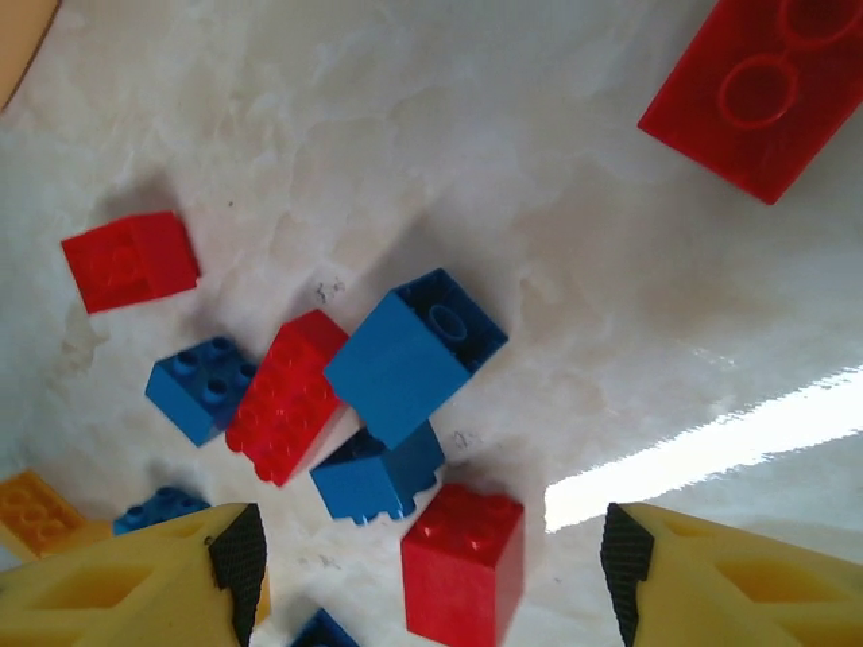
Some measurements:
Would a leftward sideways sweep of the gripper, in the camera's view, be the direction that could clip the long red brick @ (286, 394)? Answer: yes
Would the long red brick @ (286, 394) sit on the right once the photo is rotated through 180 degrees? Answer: yes
